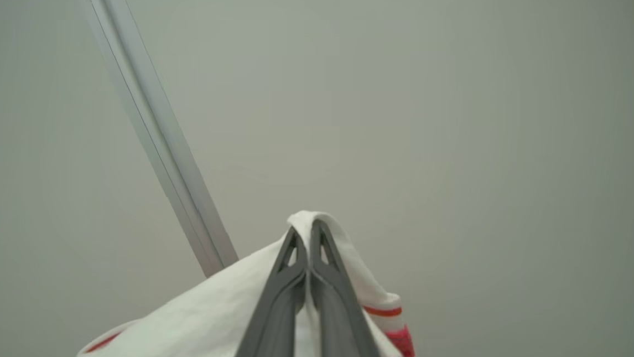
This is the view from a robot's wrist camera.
Of pixel (x=24, y=312) and pixel (x=607, y=174), the one sitting further away is pixel (x=24, y=312).
The scene depth at pixel (x=577, y=80) is 37.4cm.
The distance between the lens and pixel (x=528, y=156) is 39.6cm.
Pixel (x=577, y=80) lies at a distance from pixel (x=607, y=174) of about 14.4cm.
Pixel (x=237, y=205) has a depth from the camera of 42.8cm.
The scene depth at pixel (x=261, y=132) is 40.7cm.
The range from the camera to pixel (x=460, y=269) is 43.3cm.
